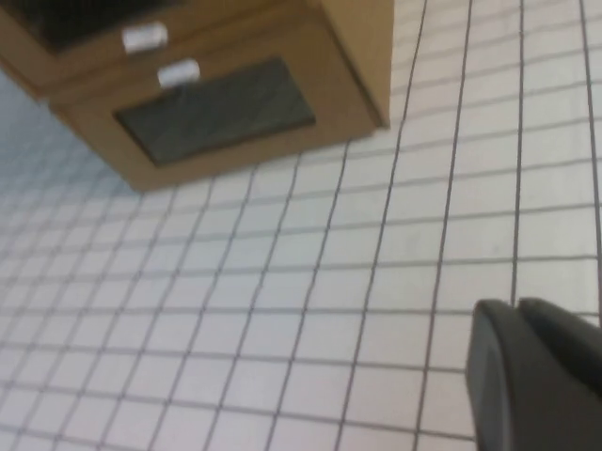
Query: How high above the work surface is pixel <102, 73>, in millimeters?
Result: It's 149 mm up.
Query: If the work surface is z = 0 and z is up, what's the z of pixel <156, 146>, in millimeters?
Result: Its height is 58 mm.
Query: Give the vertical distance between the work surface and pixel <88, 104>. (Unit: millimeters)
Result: Its height is 127 mm.
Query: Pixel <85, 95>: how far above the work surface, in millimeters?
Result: It's 137 mm up.
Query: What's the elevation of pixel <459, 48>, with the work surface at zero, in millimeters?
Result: Its height is 0 mm.
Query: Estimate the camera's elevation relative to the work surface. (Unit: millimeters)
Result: The camera is at 324 mm.
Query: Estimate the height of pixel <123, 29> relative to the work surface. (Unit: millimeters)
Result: It's 174 mm up.
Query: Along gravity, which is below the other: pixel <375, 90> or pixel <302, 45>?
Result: It's pixel <375, 90>.
